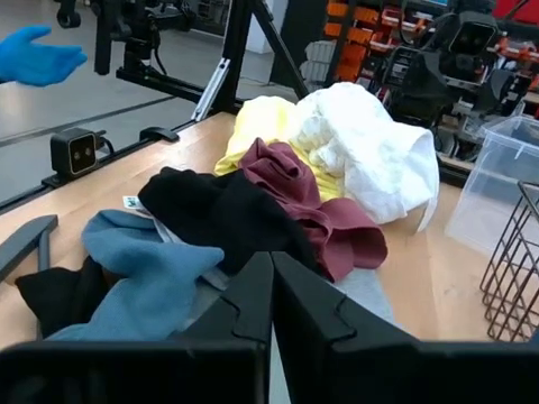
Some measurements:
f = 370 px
Operator: Would the horizontal pixel coordinate of the centre be smaller than that of the blue-grey cloth at (143,312)?
Robot: no
Operator: Which edge of the photo, right or left, is the blue-grey cloth at (143,312) nearer to?
Robot: left
